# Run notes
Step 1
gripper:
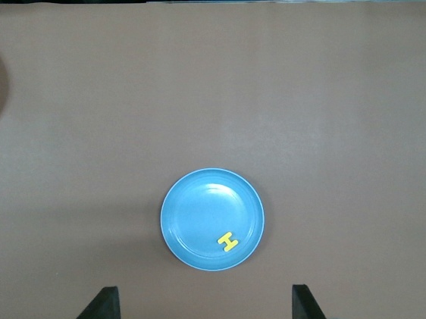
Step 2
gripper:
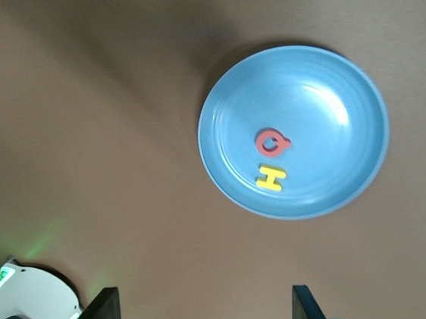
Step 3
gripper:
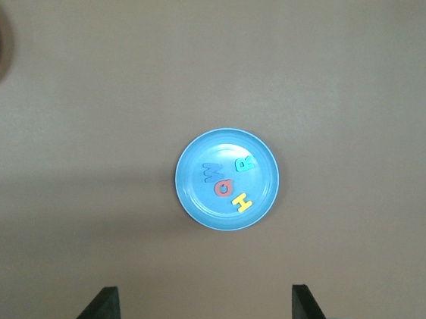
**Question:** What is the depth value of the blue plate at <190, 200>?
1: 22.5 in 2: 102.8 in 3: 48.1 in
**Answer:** 1

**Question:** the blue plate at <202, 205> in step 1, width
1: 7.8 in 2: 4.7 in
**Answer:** 1

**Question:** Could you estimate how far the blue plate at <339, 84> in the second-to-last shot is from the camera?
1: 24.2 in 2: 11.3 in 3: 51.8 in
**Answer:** 2

